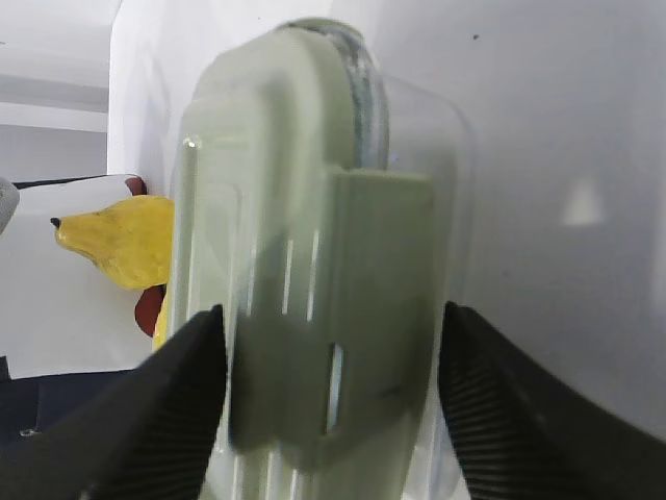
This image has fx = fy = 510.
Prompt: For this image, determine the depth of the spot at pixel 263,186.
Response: 10.1 cm

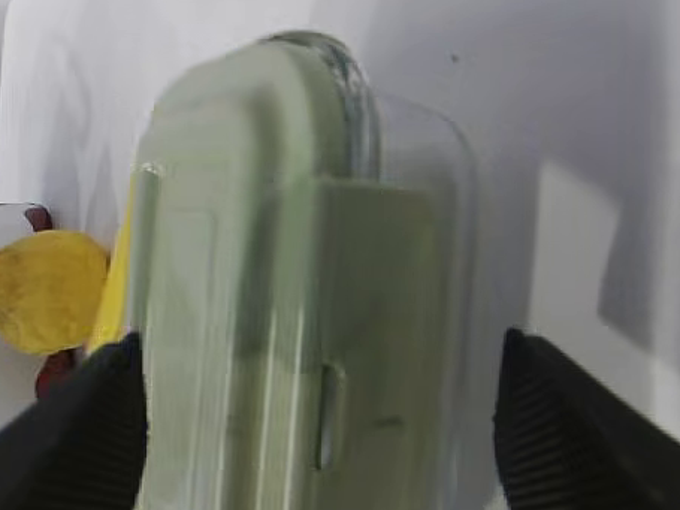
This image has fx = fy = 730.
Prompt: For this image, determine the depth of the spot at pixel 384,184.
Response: 13.4 cm

